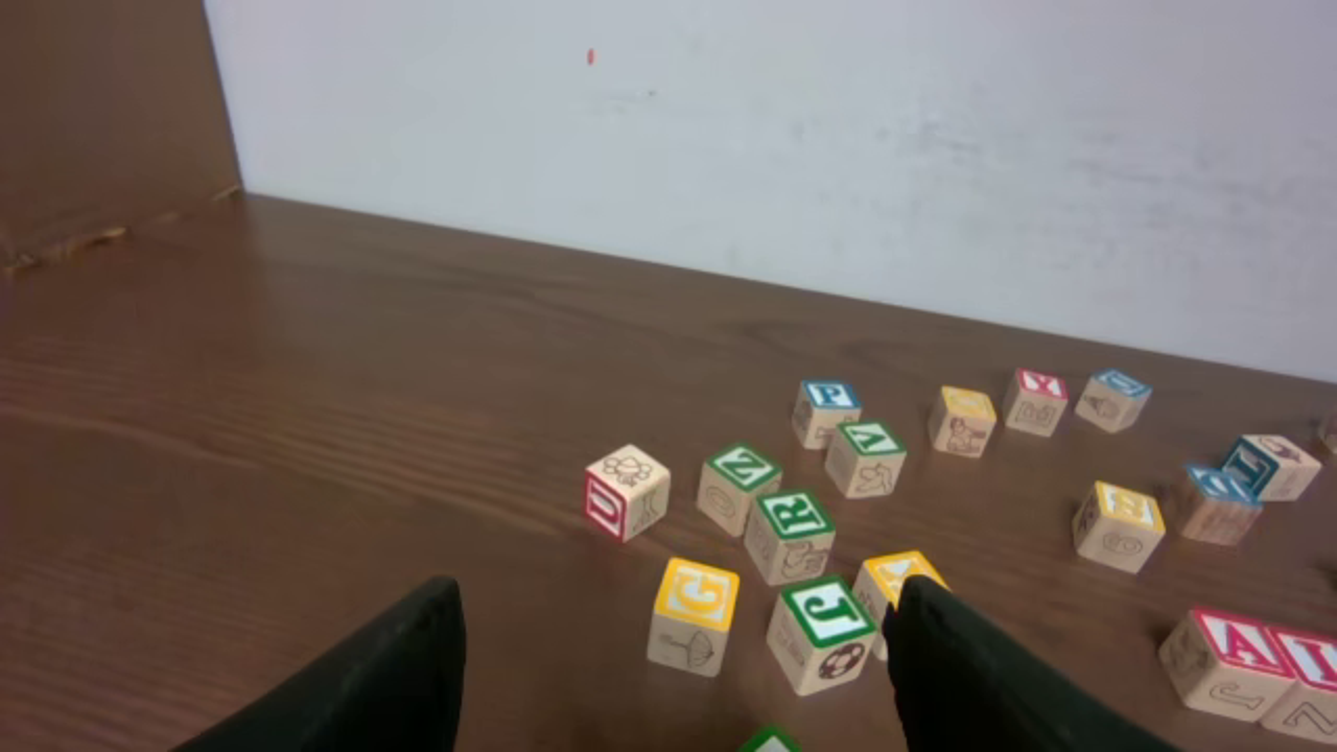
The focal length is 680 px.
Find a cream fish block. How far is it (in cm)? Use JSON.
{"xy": [1233, 677], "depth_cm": 26.9}
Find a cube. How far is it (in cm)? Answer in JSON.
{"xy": [623, 479], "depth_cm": 31.8}
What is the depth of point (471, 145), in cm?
60.3
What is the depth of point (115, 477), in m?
0.325
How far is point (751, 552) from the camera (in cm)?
32.7
